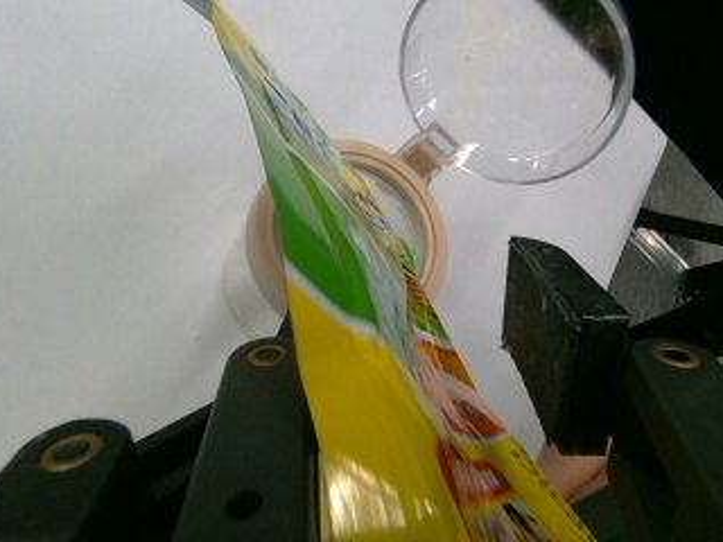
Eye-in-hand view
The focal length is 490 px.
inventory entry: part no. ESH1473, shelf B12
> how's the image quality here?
a bit soft and grainy
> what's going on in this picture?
a black gripper is by a shiny yellow and green plastic bag over an open container with a clear hinged lid, on a white surface.
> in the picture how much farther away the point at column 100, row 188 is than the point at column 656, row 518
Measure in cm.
18.2 centimeters
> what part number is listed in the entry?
the part number is ESH1473.
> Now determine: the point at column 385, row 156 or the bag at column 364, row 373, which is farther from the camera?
The point at column 385, row 156
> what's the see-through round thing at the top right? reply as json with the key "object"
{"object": "clear round lid"}
